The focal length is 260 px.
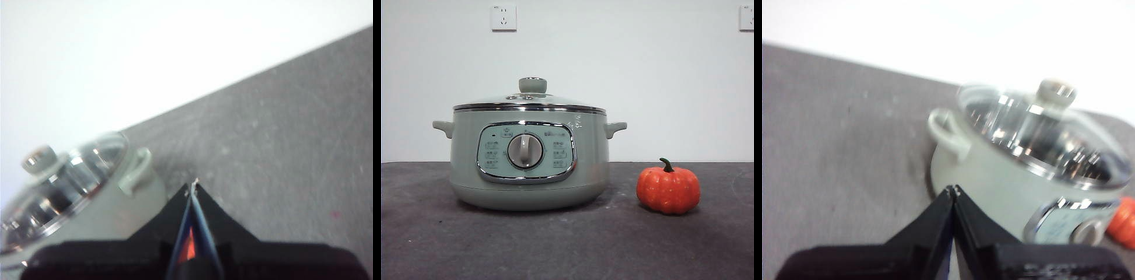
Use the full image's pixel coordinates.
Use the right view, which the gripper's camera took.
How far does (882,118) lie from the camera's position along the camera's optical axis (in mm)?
522

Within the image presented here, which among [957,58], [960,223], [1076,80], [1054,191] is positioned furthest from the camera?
[1076,80]

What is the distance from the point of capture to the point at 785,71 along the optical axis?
56.1 cm

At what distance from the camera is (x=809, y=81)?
0.557 m

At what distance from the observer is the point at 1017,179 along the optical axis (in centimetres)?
26.2

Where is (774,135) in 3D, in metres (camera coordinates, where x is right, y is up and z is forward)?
(-0.259, 0.007, 0.385)

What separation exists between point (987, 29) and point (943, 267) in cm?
75.4

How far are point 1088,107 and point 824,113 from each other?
0.933 meters

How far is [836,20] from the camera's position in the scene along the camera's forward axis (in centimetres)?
64.6

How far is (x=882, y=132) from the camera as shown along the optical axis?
1.580 feet

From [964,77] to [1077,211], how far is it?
2.059 ft

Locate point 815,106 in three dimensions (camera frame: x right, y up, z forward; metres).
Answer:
(-0.250, 0.062, 0.484)

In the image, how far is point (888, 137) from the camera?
0.472 metres

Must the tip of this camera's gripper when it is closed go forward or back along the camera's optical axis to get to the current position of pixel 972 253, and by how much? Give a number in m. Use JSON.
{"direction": "back", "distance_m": 0.054}

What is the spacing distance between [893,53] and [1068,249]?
0.743m

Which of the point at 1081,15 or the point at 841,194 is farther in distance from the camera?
the point at 1081,15

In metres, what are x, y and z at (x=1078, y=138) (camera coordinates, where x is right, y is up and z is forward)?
(0.196, 0.004, 0.413)

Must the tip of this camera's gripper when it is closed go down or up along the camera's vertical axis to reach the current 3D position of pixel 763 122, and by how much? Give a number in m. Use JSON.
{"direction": "up", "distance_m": 0.053}

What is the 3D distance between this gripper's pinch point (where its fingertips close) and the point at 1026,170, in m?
0.143

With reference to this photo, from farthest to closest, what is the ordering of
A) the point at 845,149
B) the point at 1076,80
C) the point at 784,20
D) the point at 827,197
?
the point at 1076,80 → the point at 784,20 → the point at 845,149 → the point at 827,197

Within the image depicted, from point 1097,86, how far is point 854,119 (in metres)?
0.876

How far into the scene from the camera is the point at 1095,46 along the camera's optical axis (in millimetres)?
878

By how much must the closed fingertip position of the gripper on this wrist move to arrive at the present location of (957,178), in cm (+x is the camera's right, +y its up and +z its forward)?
(0.6, -1.7, 17.5)

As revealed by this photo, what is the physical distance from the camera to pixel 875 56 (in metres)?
0.719

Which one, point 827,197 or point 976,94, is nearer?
point 827,197

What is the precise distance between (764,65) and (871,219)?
45.9 centimetres

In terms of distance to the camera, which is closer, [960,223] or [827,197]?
[960,223]
